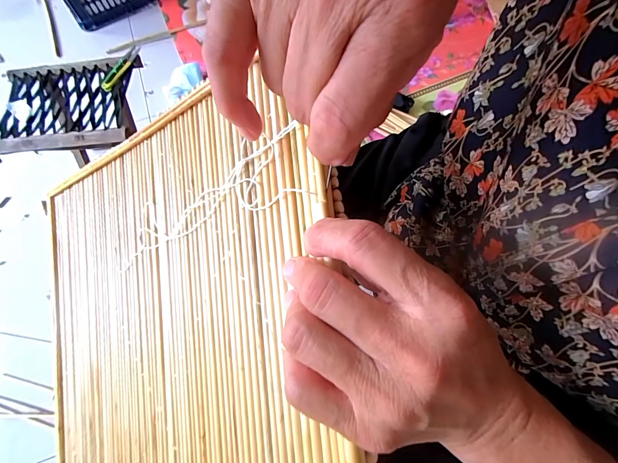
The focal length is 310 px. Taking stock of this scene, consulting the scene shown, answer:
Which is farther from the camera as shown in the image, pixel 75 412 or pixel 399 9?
pixel 75 412

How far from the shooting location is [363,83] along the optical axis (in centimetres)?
10.1

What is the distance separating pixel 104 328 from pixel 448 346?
1.126ft

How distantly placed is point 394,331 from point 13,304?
3.068ft

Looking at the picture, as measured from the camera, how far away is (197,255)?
0.798 feet

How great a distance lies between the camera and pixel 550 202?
0.526 feet

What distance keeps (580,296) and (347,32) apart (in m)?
0.174

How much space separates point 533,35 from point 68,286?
49.5 centimetres

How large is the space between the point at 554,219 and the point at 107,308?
384 mm

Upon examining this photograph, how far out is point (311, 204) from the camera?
0.178 metres

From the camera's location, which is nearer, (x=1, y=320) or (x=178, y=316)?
(x=178, y=316)

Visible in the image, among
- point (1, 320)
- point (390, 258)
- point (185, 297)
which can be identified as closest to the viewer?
point (390, 258)

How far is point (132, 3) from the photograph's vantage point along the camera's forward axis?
106.5cm

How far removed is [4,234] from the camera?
78.7cm

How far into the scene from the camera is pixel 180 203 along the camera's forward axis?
25.9 centimetres

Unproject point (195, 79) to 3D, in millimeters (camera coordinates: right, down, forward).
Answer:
(-319, -427, 890)

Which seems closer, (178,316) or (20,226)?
(178,316)

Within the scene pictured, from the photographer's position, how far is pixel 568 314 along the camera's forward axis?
6.64 inches

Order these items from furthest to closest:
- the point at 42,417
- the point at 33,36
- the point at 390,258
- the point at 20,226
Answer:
the point at 33,36, the point at 20,226, the point at 42,417, the point at 390,258

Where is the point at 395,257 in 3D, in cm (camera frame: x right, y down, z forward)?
(3.5, 1.1, 12.8)

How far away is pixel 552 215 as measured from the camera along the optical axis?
0.161 m

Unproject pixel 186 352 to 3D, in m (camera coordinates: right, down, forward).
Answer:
(-0.097, 0.095, 0.246)

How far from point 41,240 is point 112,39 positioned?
0.756 metres
